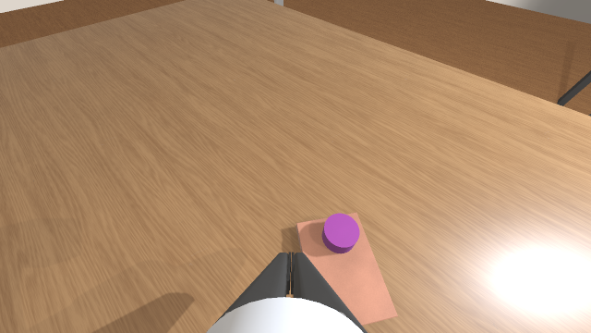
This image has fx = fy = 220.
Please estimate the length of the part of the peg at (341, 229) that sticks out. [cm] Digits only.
1.7
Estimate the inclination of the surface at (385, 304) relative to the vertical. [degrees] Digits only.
90
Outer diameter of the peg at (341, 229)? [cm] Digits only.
3.2
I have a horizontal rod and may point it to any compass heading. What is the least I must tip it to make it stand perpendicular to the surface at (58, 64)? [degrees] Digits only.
90
